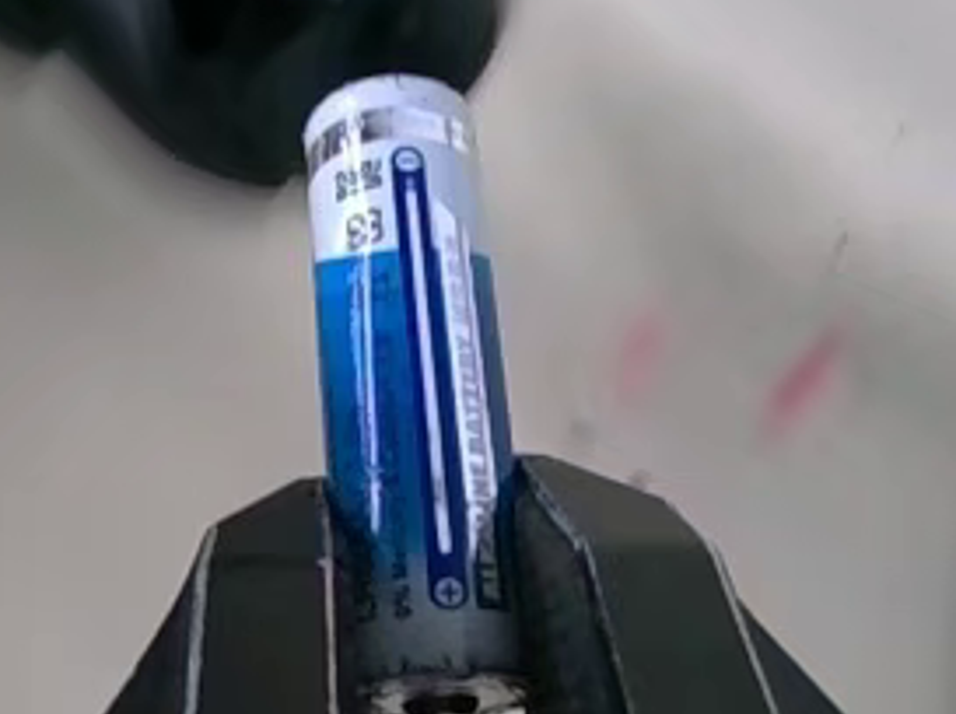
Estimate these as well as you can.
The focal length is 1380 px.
will need to grip the battery near (411, 390), how wide is it
I need it in mm.
Looks like 13 mm.
